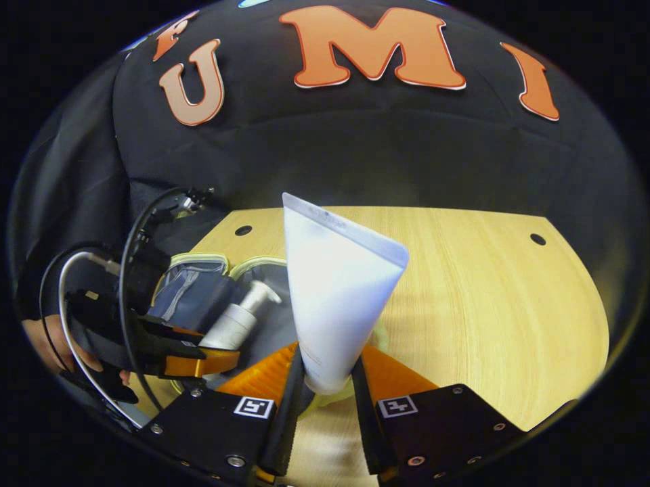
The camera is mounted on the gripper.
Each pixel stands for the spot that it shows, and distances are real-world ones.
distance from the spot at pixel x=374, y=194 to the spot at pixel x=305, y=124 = 25.9 cm.
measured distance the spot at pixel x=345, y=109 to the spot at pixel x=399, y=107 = 11.4 cm.
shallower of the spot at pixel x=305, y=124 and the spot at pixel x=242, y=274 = The spot at pixel x=242, y=274.
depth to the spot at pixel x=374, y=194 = 53.4 cm.
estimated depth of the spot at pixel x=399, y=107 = 34.3 cm.
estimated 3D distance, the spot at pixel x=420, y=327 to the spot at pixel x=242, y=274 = 31.1 cm.
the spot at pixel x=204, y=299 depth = 30.1 cm.
